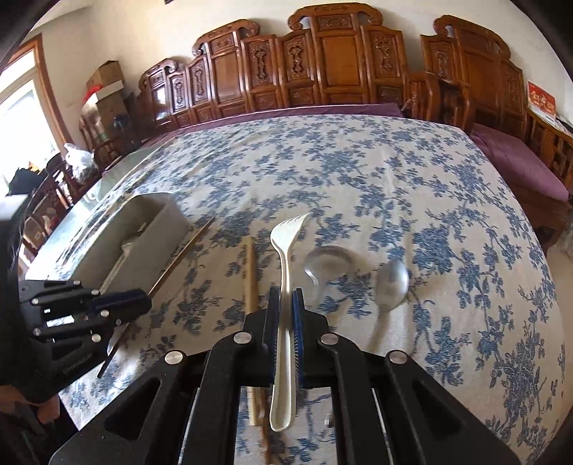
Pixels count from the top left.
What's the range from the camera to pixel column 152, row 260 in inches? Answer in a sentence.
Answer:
It's about 8.9 in away.
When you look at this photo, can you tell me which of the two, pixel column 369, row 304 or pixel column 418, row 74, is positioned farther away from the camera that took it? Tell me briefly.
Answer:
Looks like pixel column 418, row 74.
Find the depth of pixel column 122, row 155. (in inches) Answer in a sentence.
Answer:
It's about 53.8 in away.
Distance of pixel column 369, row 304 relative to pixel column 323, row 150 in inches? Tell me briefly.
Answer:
Close to 11.7 in.
